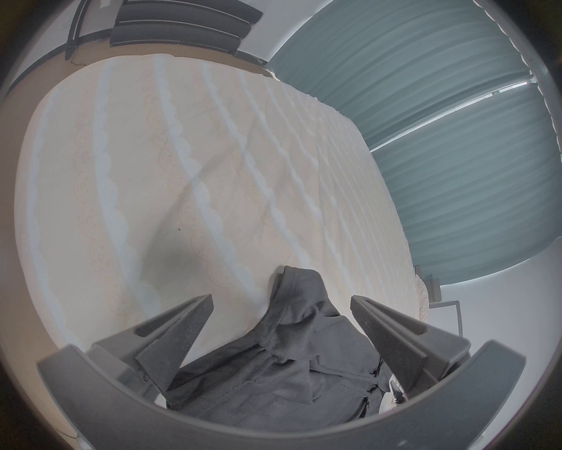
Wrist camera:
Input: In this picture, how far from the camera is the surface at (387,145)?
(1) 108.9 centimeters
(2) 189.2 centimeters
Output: (1)
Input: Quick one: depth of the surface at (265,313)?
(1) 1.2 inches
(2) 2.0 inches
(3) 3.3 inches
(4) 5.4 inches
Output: (4)
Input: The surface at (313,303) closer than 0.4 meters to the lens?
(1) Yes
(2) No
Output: (1)
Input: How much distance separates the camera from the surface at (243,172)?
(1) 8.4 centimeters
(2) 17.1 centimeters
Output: (2)
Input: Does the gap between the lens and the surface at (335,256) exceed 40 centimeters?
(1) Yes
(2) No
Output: (2)
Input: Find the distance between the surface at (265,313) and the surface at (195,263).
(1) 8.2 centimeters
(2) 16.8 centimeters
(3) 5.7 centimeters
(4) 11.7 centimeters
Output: (1)
